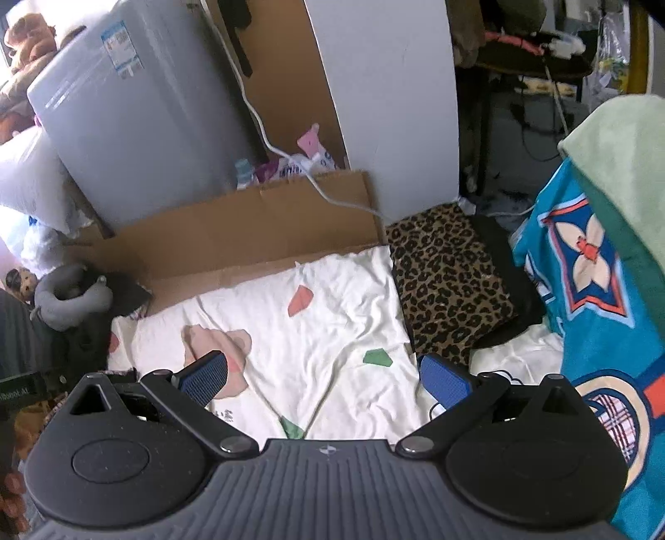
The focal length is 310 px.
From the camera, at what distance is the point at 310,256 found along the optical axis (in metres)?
0.795

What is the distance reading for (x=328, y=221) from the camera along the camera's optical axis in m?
0.707

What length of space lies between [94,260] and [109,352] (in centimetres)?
34.6

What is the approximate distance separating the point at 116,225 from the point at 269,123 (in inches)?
22.51

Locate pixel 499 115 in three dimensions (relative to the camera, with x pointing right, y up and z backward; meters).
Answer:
(0.447, 0.438, -0.637)

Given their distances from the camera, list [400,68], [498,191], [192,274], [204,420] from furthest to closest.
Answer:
[192,274]
[498,191]
[400,68]
[204,420]

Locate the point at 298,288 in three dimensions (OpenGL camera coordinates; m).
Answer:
(-0.074, -0.015, -0.721)

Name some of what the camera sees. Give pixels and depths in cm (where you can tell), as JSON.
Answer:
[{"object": "blue patterned cloth", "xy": [599, 290]}, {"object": "white sheet", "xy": [315, 332], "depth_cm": 63.4}, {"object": "grey appliance", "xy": [137, 123], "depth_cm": 55.7}, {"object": "white panel", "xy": [387, 95], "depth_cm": 48.6}, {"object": "folded leopard-print garment", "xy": [447, 283], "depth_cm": 53.4}]

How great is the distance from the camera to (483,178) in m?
0.763

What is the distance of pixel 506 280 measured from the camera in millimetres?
542

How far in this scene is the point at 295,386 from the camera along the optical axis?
0.568 m

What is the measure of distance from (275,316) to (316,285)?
117 millimetres

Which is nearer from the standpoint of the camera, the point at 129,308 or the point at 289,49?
the point at 289,49

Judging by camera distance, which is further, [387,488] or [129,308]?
[129,308]

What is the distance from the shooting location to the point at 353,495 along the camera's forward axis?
4.3 cm

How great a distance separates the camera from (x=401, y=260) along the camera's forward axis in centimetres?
59.5

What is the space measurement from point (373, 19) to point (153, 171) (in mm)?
619

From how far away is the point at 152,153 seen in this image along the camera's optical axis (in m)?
0.622
